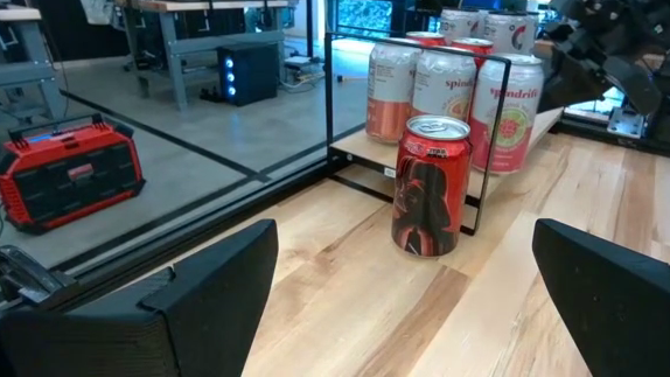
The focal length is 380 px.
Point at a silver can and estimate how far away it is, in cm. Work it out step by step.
Location: (509, 33)
Endpoints: (484, 33), (532, 33)
Size in the image = 532 - 484 = 48 px
True size ≈ 6.3 cm
Distance = focal length · true size / size in the image = 380 · 6.3 / 48 = 49.9 cm
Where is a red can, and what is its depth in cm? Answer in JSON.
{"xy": [433, 161], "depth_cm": 30.4}
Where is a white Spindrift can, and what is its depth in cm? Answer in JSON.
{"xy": [446, 71], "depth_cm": 38.5}
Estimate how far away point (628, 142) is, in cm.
64.1
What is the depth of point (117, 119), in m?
2.766
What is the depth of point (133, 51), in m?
3.197
